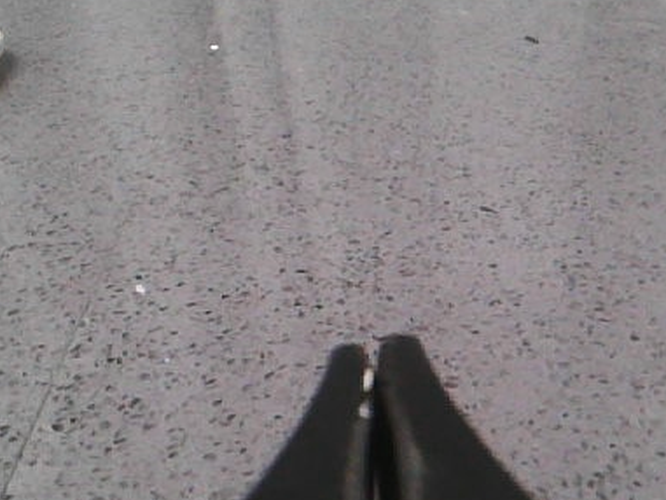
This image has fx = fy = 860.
How far off is the surface at (182, 471) from whoever took this picture? Measure in millimetres. Just the number.
Answer: 205
How far off is the surface at (499, 245) from whoever took this picture? Measure in millimetres. Just the number.
Answer: 279
How far off is the surface at (518, 62) from whoever took this picture? Measure in millimetres. Just the number.
Answer: 412
How far off is the surface at (242, 329) from whoever took this picture? Measure in millimetres. Just the number.
Answer: 246
How far off is the surface at (603, 415) from whoever took this picture? Measure in millimetres. Just the number.
Answer: 217
